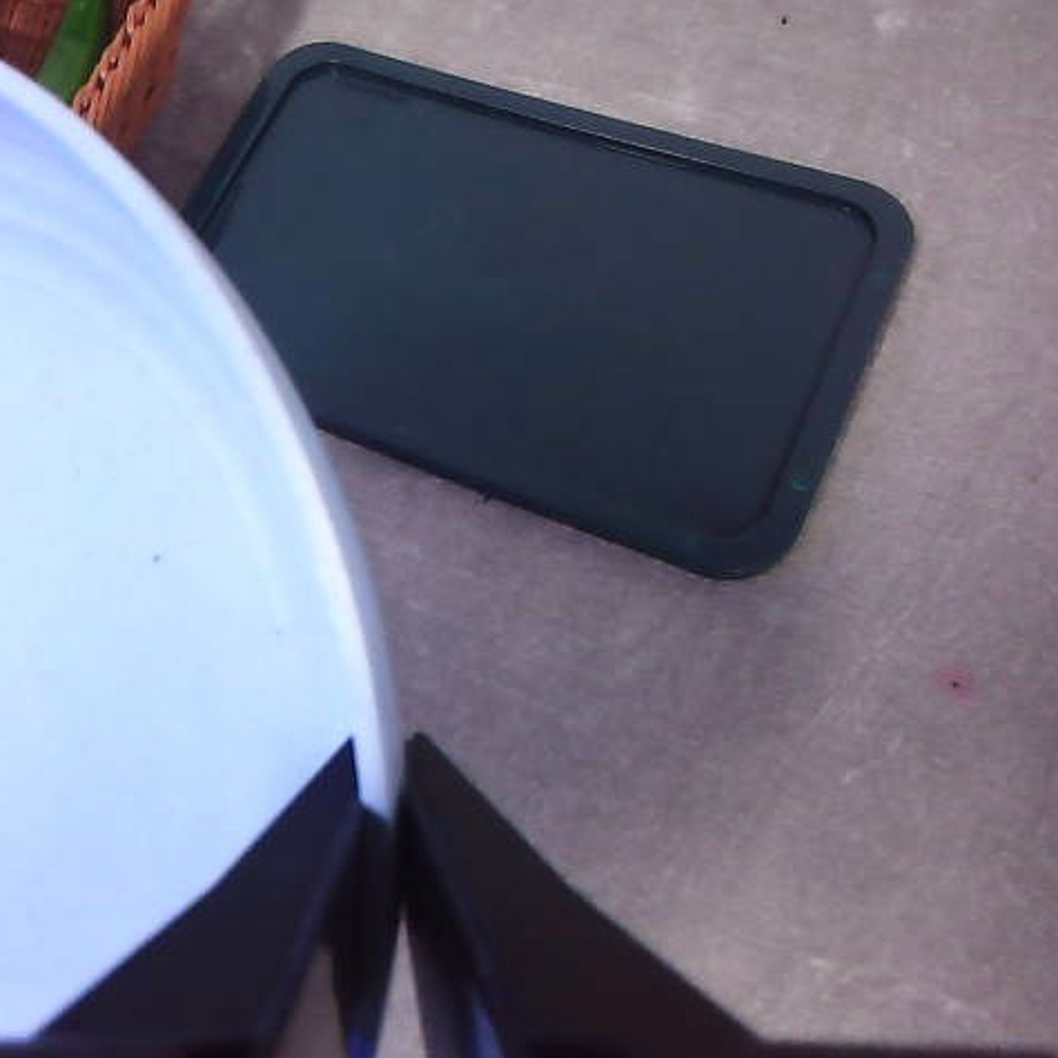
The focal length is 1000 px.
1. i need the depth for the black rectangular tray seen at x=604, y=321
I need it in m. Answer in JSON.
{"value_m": 0.372}
